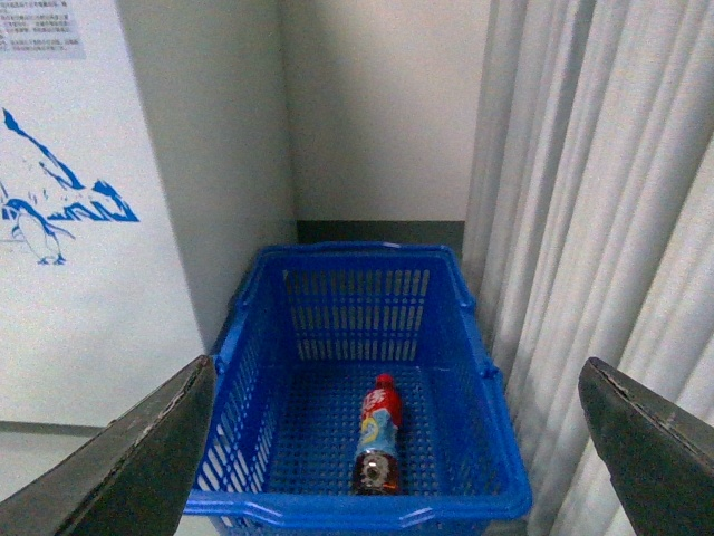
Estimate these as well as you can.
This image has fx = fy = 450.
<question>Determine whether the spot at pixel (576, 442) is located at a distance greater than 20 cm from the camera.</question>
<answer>yes</answer>
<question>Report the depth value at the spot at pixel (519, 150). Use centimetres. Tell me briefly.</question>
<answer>64.6 cm, roughly.</answer>
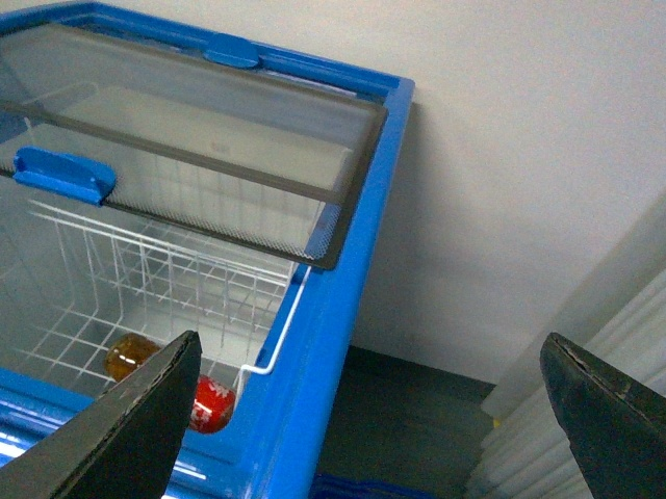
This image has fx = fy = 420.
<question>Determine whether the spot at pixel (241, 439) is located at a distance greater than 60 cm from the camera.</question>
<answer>no</answer>
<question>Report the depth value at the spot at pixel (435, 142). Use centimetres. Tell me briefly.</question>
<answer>67.0 cm, roughly.</answer>
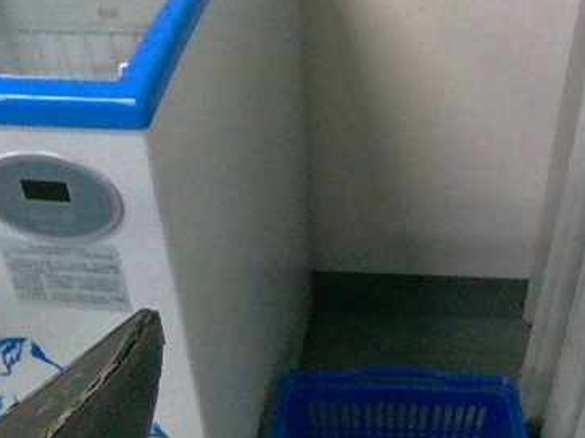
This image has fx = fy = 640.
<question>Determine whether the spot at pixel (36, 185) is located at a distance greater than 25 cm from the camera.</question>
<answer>yes</answer>
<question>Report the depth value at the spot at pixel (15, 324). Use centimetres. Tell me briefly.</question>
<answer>59.6 cm, roughly.</answer>
